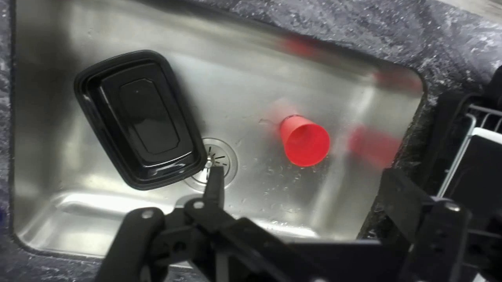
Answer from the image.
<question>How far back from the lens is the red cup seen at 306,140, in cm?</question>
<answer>47.5</answer>
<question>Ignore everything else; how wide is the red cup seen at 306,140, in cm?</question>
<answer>7.5</answer>
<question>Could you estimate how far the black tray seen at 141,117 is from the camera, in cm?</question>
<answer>50.3</answer>
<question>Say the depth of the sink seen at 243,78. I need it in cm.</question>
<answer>50.3</answer>
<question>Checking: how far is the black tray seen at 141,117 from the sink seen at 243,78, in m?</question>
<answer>0.191</answer>
